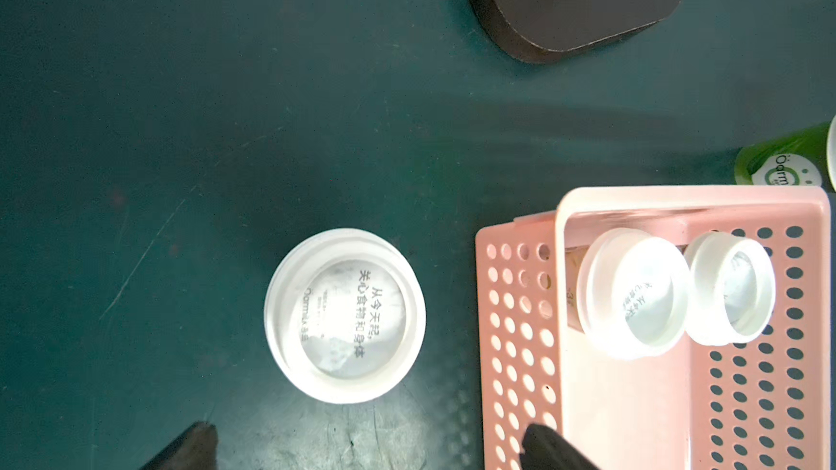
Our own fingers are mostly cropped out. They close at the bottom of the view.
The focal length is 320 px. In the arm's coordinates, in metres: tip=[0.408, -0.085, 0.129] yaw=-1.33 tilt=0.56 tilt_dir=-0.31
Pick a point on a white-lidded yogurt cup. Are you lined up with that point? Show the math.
White-lidded yogurt cup: at (345, 315)
Going straight down, the gripper lands at: (339, 388)
Gap right in the image ≈ 0.005 m
Gap up in the image ≈ 0.028 m
Image right, in the arm's axes = (cos(yaw), sin(yaw)) = (cos(-1.33), sin(-1.33)) = (0.238, -0.971)
Image up, in the arm's axes = (-sin(yaw), cos(yaw)) = (0.971, 0.238)
Move = gap right × image right + gap up × image up = 0.005 × (0.238, -0.971) + 0.028 × (0.971, 0.238) = (0.028, 0.002) m
Goal = tip + move = (0.408, -0.085) + (0.028, 0.002) = (0.436, -0.083) m
Distance to move = √(0.028² + 0.002²) = 0.028 m
Lined up (within 0.02 m)? 0.028 ≥ 0.02, so no
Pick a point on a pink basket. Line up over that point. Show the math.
Pink basket: at (701, 425)
Going straight down, the gripper lands at: (339, 388)
Gap right in the image ≈ 0.357 m
Gap up in the image ≈ -0.097 m
Image right, in the arm's axes = (cos(yaw), sin(yaw)) = (cos(-1.33), sin(-1.33)) = (0.238, -0.971)
Image up, in the arm's axes = (-sin(yaw), cos(yaw)) = (0.971, 0.238)
Move = gap right × image right + gap up × image up = 0.357 × (0.238, -0.971) + (-0.097) × (0.971, 0.238) = (-0.009, -0.370) m
Goal = tip + move = (0.408, -0.085) + (-0.009, -0.370) = (0.399, -0.455) m
Distance to move = √((-0.009)² + (-0.370)²) = 0.370 m
Already lined up (within 0.02 m)? 0.370 ≥ 0.02, so no
